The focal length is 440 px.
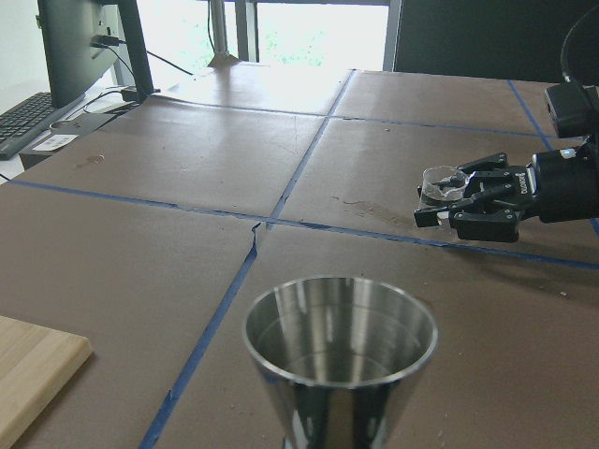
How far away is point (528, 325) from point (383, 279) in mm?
140

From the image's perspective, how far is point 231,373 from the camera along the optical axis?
355 millimetres

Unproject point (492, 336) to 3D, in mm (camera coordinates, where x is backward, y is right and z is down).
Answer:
(-391, 173, 98)

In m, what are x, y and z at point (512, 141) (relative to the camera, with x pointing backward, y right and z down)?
(-0.772, 0.377, -0.152)

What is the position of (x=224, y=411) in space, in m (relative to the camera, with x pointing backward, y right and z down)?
(-0.327, -0.057, 0.138)

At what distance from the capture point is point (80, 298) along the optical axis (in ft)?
1.398

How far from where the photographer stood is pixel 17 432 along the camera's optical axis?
0.989 ft

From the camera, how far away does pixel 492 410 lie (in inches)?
12.93

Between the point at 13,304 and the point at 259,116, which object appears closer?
the point at 13,304

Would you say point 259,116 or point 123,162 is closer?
point 123,162

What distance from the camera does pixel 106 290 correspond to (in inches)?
17.20

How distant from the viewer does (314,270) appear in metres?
0.467

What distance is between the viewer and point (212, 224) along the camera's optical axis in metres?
0.539

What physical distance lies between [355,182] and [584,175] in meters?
0.294

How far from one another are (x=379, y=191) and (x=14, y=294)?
45.3cm

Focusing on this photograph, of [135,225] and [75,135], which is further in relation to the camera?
[75,135]

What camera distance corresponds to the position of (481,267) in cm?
47.2

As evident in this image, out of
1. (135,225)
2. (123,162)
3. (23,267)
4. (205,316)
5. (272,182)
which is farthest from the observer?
(123,162)

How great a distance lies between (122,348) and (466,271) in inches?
13.74

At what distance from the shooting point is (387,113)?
892 millimetres

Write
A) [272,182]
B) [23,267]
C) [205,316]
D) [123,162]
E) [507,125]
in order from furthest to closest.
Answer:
[507,125], [123,162], [272,182], [23,267], [205,316]

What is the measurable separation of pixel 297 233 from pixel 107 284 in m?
0.216

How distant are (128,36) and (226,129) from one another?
0.378m
